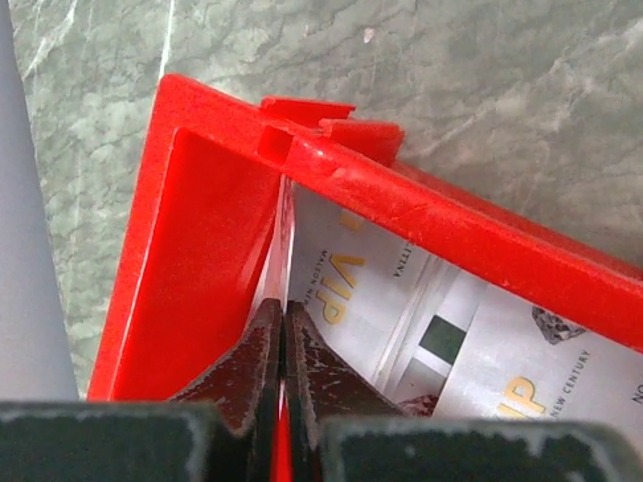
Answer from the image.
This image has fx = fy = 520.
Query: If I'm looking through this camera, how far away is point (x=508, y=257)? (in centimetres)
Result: 9.3
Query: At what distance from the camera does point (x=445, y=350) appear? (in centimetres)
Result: 16.9
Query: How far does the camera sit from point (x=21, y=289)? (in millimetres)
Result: 283
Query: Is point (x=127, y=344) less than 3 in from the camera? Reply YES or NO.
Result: NO
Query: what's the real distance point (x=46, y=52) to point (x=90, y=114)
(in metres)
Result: 0.041
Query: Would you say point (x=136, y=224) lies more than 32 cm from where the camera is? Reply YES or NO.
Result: NO
